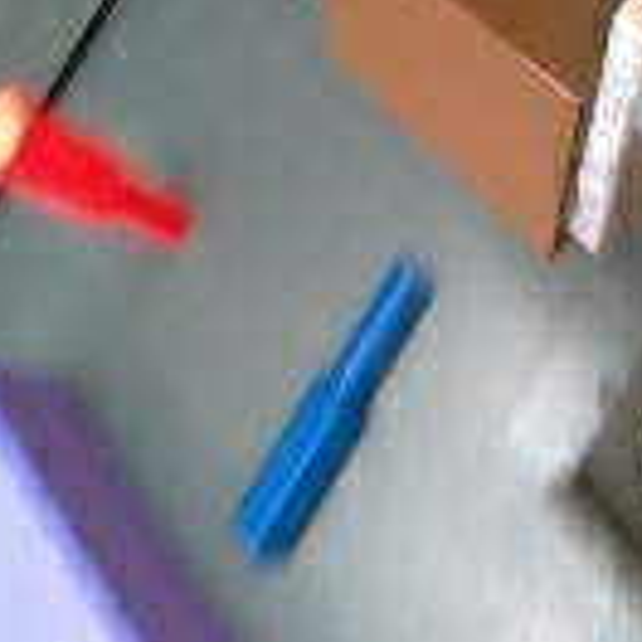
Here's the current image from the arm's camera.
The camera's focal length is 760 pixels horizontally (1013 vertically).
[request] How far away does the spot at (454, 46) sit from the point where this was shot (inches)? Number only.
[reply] 5.2
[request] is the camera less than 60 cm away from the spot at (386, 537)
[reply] Yes.
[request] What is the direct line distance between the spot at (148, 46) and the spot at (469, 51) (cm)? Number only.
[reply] 27.2
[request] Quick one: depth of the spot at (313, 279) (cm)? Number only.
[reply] 32.1
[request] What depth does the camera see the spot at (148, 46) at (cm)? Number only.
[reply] 37.1
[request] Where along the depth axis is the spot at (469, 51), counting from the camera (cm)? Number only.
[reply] 13.0
